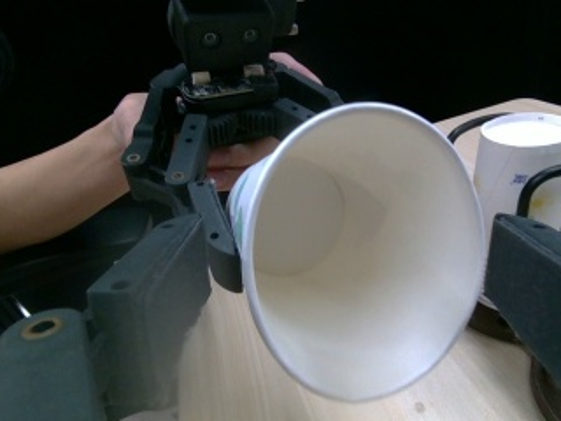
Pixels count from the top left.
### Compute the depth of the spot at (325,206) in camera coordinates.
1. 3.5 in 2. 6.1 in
2

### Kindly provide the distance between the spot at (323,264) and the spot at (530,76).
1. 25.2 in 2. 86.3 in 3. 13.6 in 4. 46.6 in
4

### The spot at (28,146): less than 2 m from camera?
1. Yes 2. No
1

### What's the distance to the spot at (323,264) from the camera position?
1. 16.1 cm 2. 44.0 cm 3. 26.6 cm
1

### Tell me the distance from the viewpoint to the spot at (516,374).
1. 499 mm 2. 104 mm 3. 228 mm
3

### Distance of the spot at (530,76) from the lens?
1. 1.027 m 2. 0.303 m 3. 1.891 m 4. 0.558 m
1

